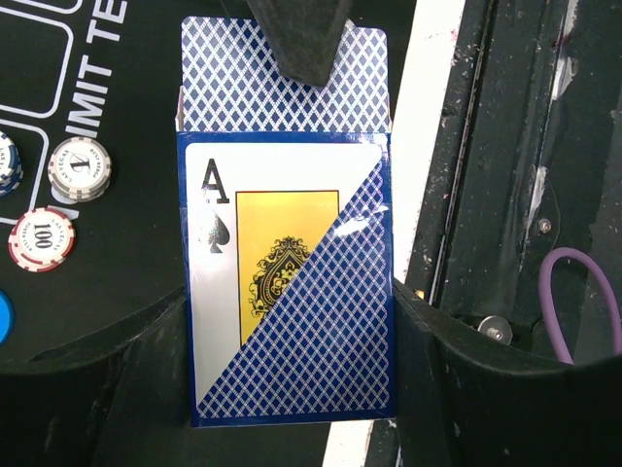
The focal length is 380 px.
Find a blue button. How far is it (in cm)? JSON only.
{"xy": [5, 305], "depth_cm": 26.4}
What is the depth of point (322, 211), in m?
0.116
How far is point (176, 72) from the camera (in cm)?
28.5
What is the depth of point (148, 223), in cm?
28.1
